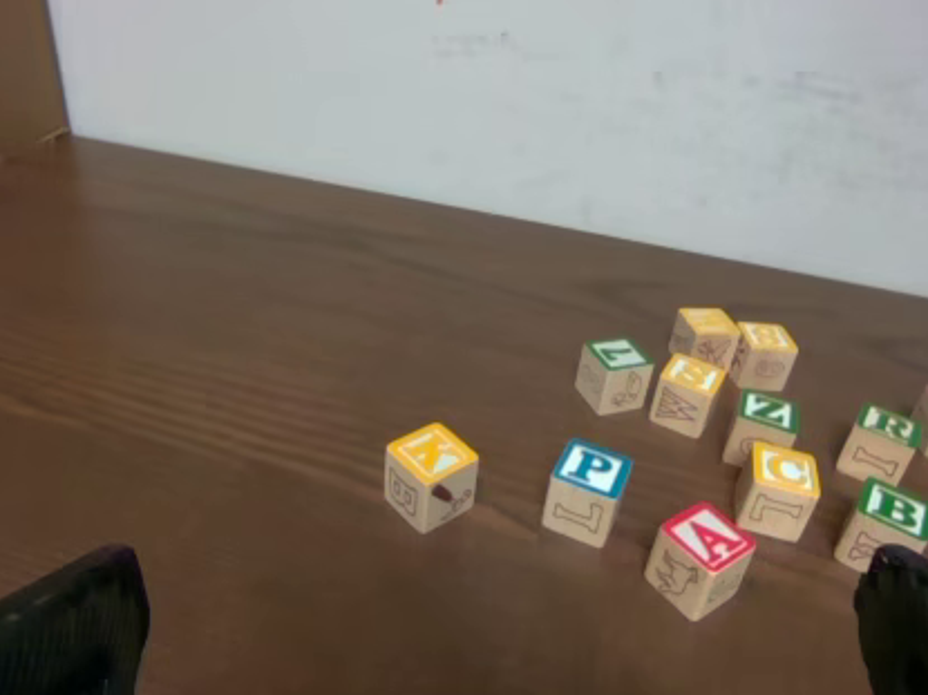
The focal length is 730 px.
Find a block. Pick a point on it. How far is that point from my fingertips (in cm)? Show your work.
Where the fingertips would meet: pixel (489, 589), depth ≈ 9.5 cm
Block: pixel (703, 550), depth ≈ 28.7 cm
Forward = object depth − fingertip depth = 28.7 − 9.5 = 19.2 cm
Right of the fingertips ≈ 8.2 cm
Down from the fingertips ≈ 5.3 cm
Total distance = √(forward² + right² + down²) = √(19.2² + 8.2² + 5.3²) = 21.5 cm
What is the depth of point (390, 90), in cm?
60.4
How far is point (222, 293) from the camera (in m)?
0.470
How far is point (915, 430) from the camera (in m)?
0.373
